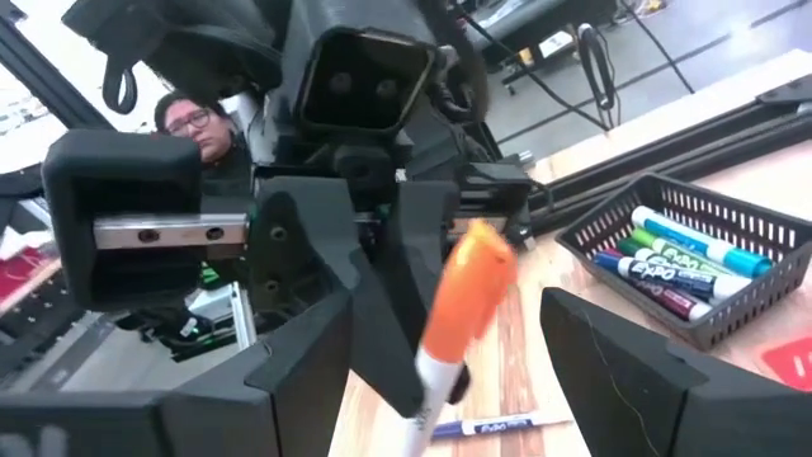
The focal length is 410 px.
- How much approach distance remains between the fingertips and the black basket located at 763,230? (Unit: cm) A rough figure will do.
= 18
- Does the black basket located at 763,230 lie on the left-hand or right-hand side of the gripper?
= right
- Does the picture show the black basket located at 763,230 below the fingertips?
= no
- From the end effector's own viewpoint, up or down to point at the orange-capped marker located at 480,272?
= up
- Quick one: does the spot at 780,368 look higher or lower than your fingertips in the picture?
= lower
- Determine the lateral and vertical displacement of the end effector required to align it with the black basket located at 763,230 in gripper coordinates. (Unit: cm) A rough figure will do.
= right by 25; down by 5
